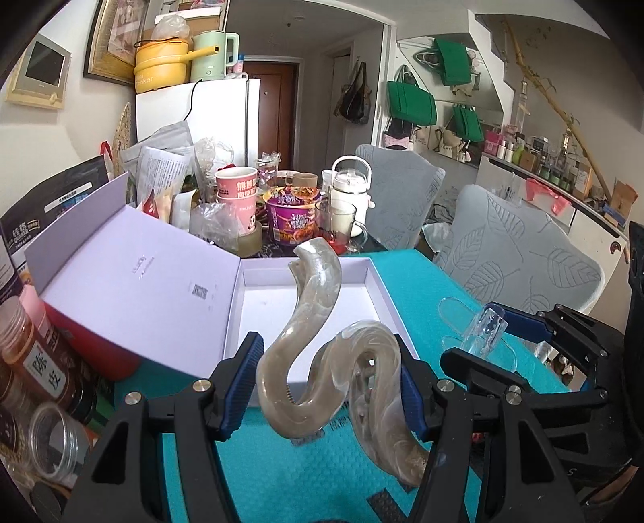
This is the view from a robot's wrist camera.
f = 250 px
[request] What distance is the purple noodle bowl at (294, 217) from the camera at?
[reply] Around 491 millimeters
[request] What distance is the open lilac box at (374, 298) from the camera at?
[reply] Around 378 millimeters
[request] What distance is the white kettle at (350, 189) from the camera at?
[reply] Around 515 millimeters
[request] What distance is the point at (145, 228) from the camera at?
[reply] Around 275 millimeters
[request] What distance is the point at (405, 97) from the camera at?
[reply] Around 1358 millimeters
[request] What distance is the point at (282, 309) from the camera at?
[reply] Around 362 millimeters
